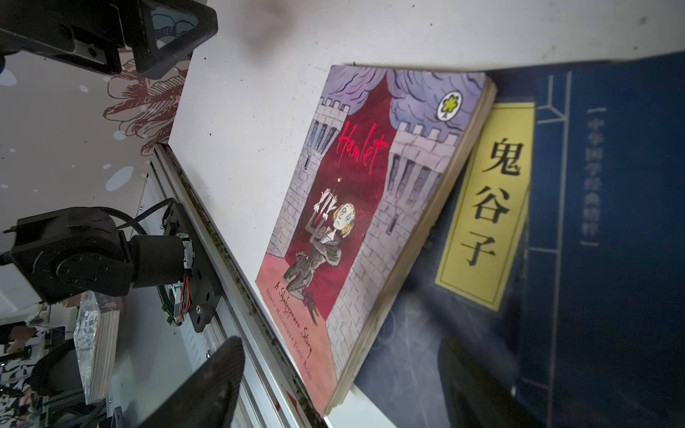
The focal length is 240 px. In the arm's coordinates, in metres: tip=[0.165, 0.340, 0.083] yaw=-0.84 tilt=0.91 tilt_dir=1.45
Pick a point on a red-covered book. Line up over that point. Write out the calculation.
Red-covered book: pixel (371, 207)
Spot straight below the gripper: (405, 316)
Gap right in the image: about -0.014 m
Gap up in the image: about 0.061 m
Image right, in the arm's axes = (cos(yaw), sin(yaw)) = (cos(-0.84), sin(-0.84)) = (0.667, -0.745)
Image up, in the arm's axes = (-sin(yaw), cos(yaw)) = (0.745, 0.667)
Move = gap right * image right + gap up * image up = -0.014 * (0.667, -0.745) + 0.061 * (0.745, 0.667) = (0.036, 0.051) m
Goal = tip + move = (0.165, 0.340) + (0.036, 0.051) = (0.201, 0.391) m
Distance to move = sqrt(0.036^2 + 0.051^2) = 0.062 m
Lined up to begin with (within 0.02 m)? 0.062 >= 0.02, so no
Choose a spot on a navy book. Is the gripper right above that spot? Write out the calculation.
Navy book: pixel (612, 297)
Spot straight below the gripper: (405, 316)
Gap right in the image: about 0.083 m
Gap up in the image: about 0.019 m
Image right, in the arm's axes = (cos(yaw), sin(yaw)) = (cos(-0.84), sin(-0.84)) = (0.667, -0.745)
Image up, in the arm's axes = (-sin(yaw), cos(yaw)) = (0.745, 0.667)
Move = gap right * image right + gap up * image up = 0.083 * (0.667, -0.745) + 0.019 * (0.745, 0.667) = (0.070, -0.049) m
Goal = tip + move = (0.165, 0.340) + (0.070, -0.049) = (0.235, 0.291) m
Distance to move = sqrt(0.070^2 + (-0.049)^2) = 0.085 m
Lined up (within 0.02 m)? 0.085 >= 0.02, so no
